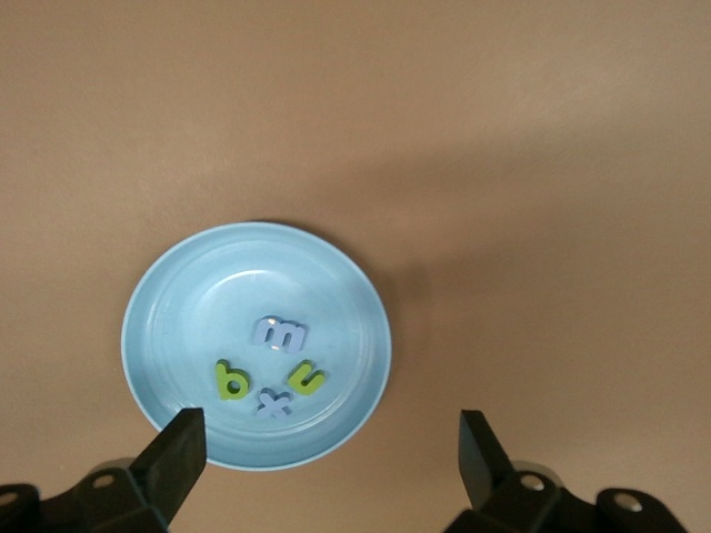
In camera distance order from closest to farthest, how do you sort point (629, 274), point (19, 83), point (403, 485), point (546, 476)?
point (546, 476)
point (19, 83)
point (629, 274)
point (403, 485)

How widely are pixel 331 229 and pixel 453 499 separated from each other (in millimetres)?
273

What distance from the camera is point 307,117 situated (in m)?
0.31

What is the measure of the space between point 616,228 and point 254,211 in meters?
0.29

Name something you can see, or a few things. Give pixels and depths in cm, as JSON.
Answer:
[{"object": "blue plate", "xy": [168, 290], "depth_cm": 32.2}]

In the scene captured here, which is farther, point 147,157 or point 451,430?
point 451,430

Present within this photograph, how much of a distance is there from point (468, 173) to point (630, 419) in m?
0.27

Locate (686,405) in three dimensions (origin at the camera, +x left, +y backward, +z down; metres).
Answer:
(-0.301, -0.393, 0.124)

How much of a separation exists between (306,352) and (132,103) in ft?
0.73

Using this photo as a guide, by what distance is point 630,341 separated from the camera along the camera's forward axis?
0.37 m

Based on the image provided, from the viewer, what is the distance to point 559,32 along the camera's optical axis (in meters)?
0.32

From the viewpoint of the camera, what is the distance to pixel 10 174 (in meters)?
0.31

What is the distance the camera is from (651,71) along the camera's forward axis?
326 mm

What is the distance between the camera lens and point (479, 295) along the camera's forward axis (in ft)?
1.16

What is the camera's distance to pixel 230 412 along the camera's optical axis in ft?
1.16

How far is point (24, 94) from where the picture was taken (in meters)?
0.30

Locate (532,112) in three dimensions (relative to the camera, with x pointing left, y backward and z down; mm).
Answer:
(-132, -326, -121)

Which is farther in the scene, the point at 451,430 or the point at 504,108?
the point at 451,430
